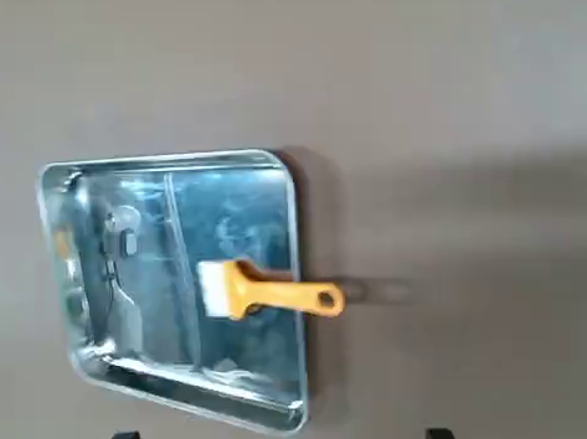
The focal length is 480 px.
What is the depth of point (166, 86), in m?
0.36
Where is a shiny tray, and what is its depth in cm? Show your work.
Pixel: (153, 337)
Endpoints: (164, 155), (180, 407)
Apparent span = sqrt((180 - 164)**2 + (407 - 155)**2) = 253 px
Real span ~ 20.6 cm
Distance = focal length * real span / apparent span = 480 * 20.6 / 253 = 39.1 cm
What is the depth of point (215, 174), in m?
0.35
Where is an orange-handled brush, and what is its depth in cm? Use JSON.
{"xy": [269, 294], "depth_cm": 32.7}
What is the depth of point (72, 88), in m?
0.41
